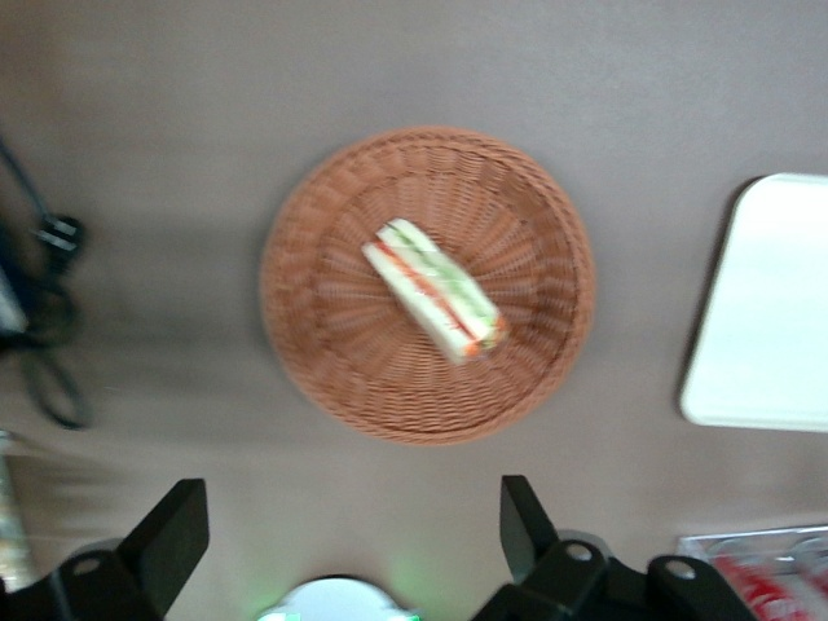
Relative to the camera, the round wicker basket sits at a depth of 0.501 metres.
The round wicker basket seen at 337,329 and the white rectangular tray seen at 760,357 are 0.445 metres apart.
